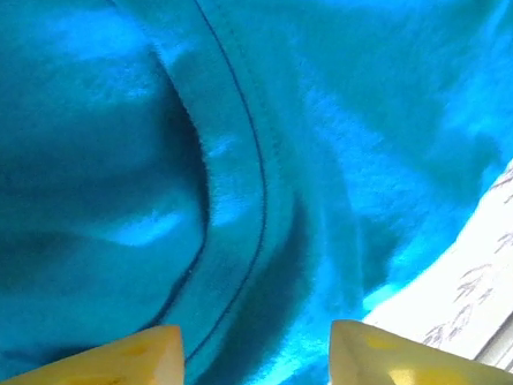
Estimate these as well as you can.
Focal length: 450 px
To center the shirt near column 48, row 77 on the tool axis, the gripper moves 4.6 centimetres to the left and 5.0 centimetres up.
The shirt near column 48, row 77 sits 7.3 centimetres from the gripper's fingertips.
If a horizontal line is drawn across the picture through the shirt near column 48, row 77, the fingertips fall below it.
